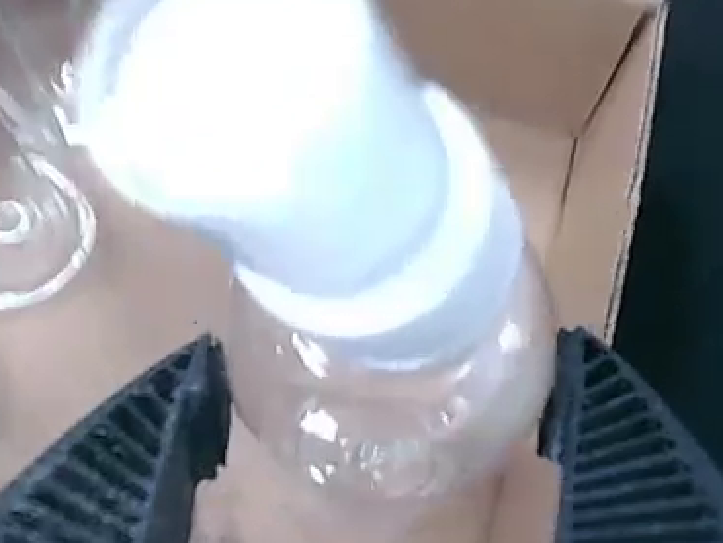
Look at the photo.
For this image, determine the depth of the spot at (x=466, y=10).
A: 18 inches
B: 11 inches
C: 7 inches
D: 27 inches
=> C
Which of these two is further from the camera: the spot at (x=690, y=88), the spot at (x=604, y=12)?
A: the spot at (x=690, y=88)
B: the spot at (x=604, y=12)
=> A
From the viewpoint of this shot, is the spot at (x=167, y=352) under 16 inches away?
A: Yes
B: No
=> A
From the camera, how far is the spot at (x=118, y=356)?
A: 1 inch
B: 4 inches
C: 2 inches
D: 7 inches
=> D
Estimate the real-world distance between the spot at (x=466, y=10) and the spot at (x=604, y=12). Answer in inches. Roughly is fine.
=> 1 inch
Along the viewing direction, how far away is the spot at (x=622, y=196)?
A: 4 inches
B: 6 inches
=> B
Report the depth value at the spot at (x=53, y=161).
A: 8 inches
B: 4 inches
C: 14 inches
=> A
